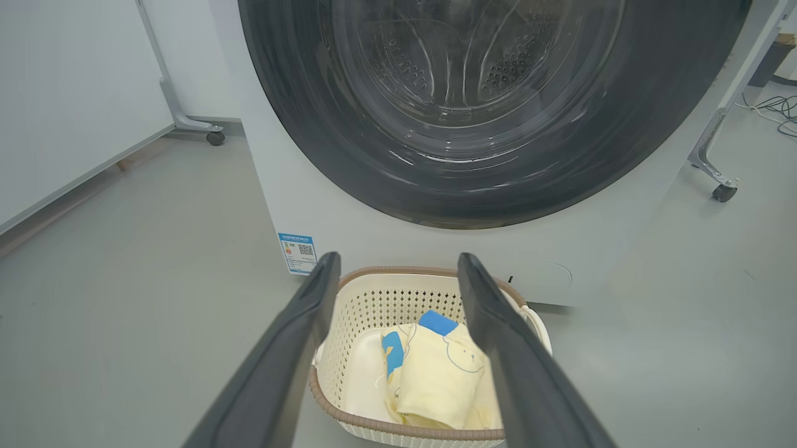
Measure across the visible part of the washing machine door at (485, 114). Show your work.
Real size ≈ 44.4 cm
Endpoints: (276, 114), (688, 114)
Size in the image = 688 − 276 = 412 px
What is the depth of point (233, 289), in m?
0.616
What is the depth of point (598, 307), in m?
0.590
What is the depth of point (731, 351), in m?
0.513
